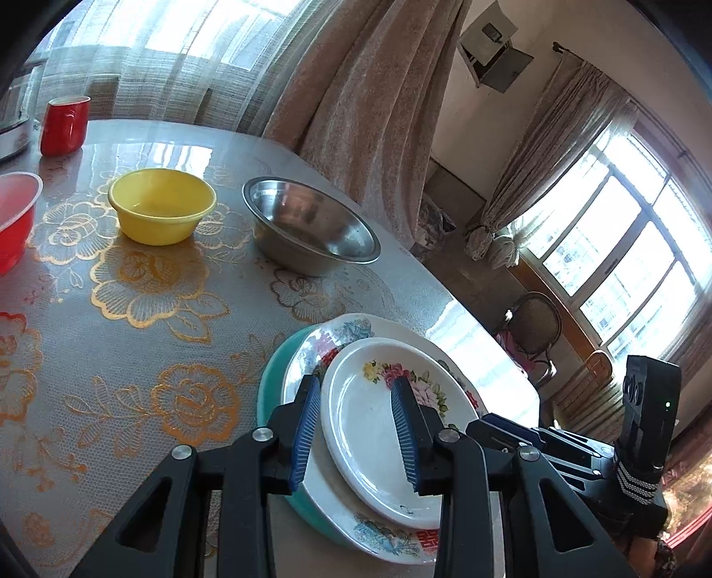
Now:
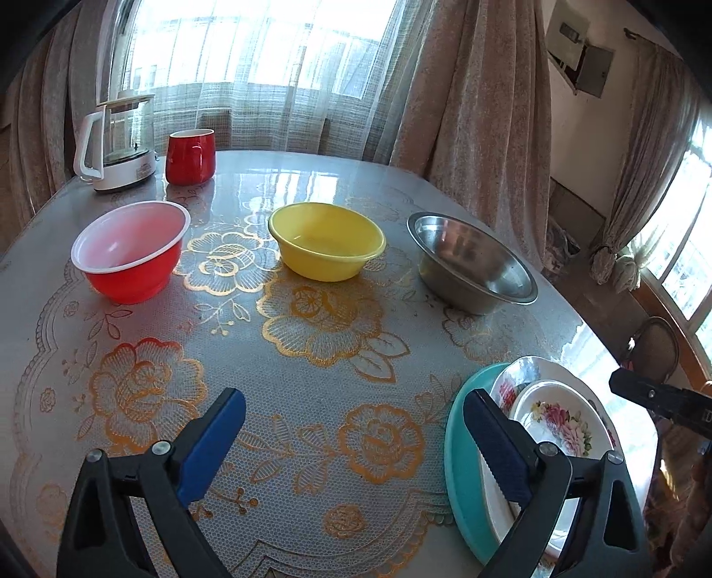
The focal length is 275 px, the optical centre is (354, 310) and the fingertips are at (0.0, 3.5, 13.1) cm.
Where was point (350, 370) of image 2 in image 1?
[166, 330]
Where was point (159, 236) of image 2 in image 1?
[11, 208]
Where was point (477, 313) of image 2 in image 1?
[312, 274]
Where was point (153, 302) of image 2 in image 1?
[8, 276]
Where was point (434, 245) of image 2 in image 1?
[273, 209]
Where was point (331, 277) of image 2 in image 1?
[160, 240]
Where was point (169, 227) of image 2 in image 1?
[21, 199]
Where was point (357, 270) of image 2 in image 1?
[187, 233]
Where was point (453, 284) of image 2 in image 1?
[282, 245]
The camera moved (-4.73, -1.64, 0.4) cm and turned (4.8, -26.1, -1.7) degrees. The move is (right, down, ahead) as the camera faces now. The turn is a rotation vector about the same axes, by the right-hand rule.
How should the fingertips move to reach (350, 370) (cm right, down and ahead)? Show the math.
Same point in image 1: (166, 330)
Lens distortion: too large to triangulate
Depth by eye ≈ 19.7 cm
Right of the camera = (x - centre x) * depth / focal length = (350 - 354) * 19.7 / 275 = -0.3 cm
Down from the camera = (y - centre y) * depth / focal length = (370 - 310) * 19.7 / 275 = 4.3 cm
From the fingertips = (right, down, depth) - fingertips = (-0.3, 4.3, 19.7) - (0.0, 3.5, 13.1) = (-0.3, 0.8, 6.6) cm
If I closed now, would that point be between the fingertips? no
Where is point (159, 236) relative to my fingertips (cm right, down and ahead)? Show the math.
Same point in image 1: (11, 208)
Lens distortion: too large to triangulate
Depth by eye ≈ 20.8 cm
Right of the camera ≈ -18.7 cm
Down from the camera ≈ -7.1 cm
From the fingertips = (right, down, depth) - fingertips = (-18.7, -7.1, 20.8) - (0.0, 3.5, 13.1) = (-18.7, -10.6, 7.7) cm
If I closed now, would that point be between the fingertips? no
